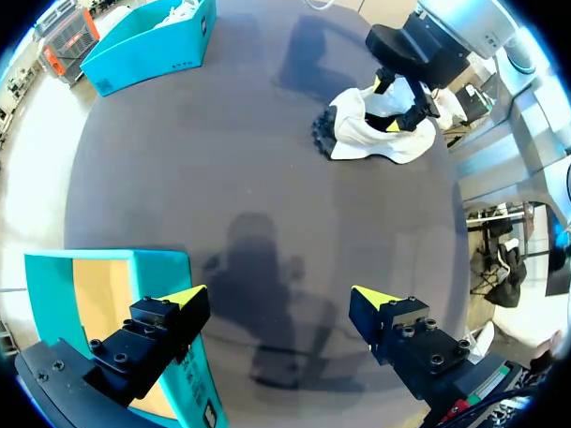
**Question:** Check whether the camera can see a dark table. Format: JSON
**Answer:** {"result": true}

